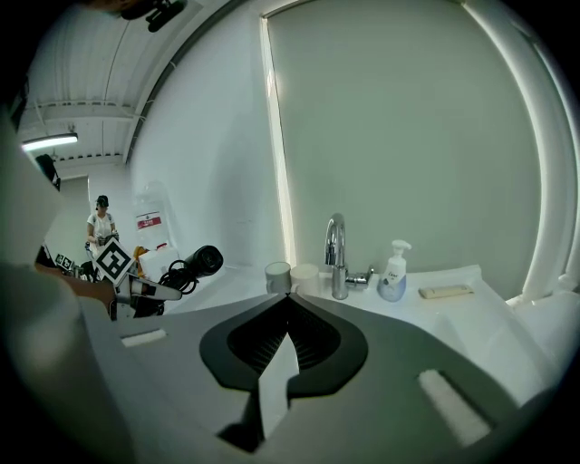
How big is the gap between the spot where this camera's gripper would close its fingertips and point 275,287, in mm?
312

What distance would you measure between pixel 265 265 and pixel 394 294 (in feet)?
1.450

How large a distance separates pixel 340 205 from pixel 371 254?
22.2 cm

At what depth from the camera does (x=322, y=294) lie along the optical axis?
39.1 cm

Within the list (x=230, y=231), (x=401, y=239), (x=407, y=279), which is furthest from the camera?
(x=230, y=231)

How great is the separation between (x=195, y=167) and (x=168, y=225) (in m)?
0.627

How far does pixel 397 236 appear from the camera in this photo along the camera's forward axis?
423mm

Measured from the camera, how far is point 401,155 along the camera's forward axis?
1.182ft

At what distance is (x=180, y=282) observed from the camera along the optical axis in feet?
0.848

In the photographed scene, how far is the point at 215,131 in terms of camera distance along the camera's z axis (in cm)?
49.9

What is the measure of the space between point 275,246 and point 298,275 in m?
0.191

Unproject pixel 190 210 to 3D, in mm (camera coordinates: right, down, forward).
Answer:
(-578, -104, 687)

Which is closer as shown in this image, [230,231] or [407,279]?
[407,279]

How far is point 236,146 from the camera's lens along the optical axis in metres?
0.469

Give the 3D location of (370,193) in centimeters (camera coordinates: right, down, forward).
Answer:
(28.0, -12.4, 43.6)

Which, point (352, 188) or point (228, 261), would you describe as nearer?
point (352, 188)

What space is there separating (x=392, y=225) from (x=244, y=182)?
22.37 inches

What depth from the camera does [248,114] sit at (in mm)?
418

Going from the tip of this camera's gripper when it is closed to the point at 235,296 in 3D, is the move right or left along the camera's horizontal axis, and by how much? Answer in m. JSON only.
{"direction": "left", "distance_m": 0.185}

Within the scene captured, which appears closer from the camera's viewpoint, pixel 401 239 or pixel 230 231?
pixel 401 239

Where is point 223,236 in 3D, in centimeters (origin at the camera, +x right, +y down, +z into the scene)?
(-31.6, 3.9, 60.5)

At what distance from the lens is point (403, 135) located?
1.113 feet

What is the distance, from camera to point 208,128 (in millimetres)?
511

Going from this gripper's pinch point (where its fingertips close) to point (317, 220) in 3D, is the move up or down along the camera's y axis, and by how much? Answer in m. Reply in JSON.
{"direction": "up", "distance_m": 0.085}

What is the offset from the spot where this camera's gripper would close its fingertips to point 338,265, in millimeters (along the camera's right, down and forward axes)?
(135, 47, 244)

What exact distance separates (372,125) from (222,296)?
2.660 feet

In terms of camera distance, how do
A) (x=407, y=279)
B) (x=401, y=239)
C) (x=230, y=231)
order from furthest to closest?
(x=230, y=231), (x=401, y=239), (x=407, y=279)
